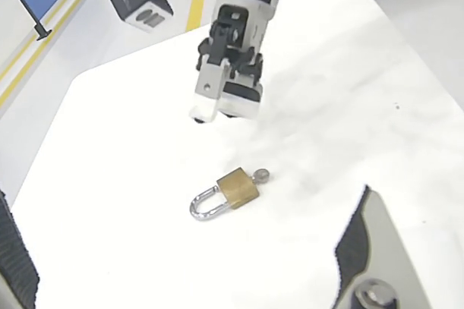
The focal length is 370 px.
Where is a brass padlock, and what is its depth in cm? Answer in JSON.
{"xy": [238, 186], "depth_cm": 38.6}
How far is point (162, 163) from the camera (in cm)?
48.3
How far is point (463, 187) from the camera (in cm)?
30.2
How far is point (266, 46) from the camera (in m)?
0.576
